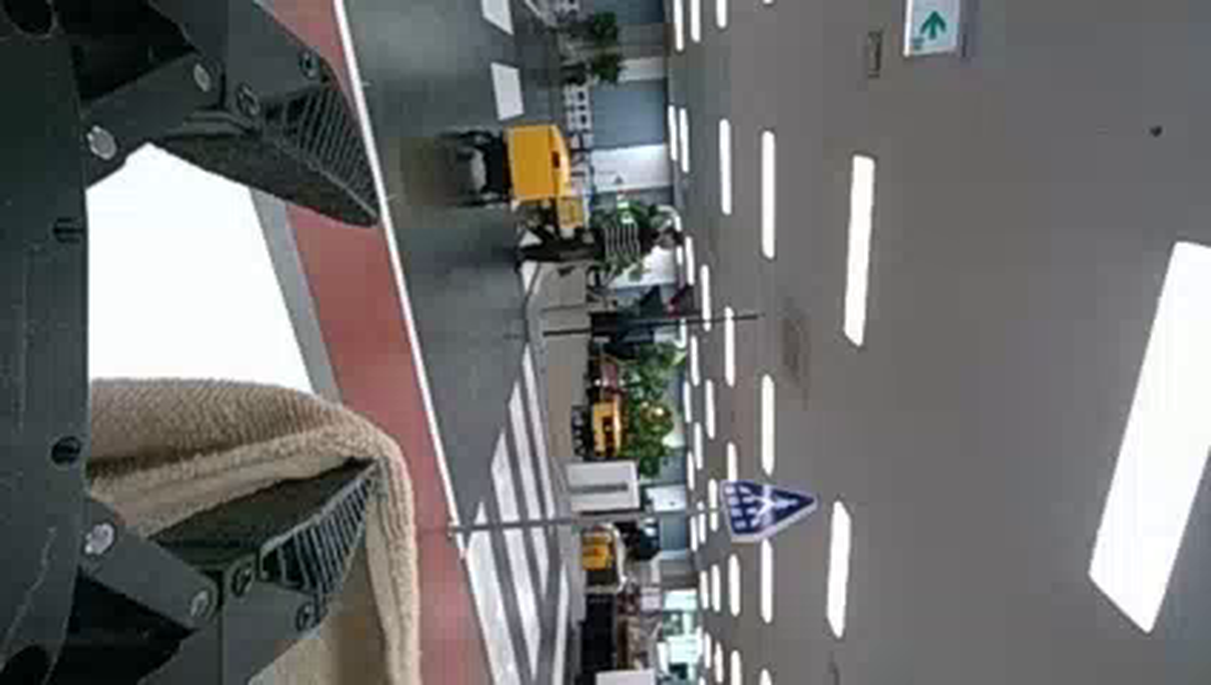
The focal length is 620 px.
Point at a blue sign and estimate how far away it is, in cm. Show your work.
Location: (764, 506)
Endpoints: (724, 510), (815, 510)
Size in pixels = 815 - 724 = 91 px
Physical size: about 47.8 cm
Depth = focal length * physical size / size in pixels = 620 * 47.8 / 91 = 325.7 cm
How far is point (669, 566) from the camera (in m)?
10.91
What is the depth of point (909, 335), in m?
3.53
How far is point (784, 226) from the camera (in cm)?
606.0
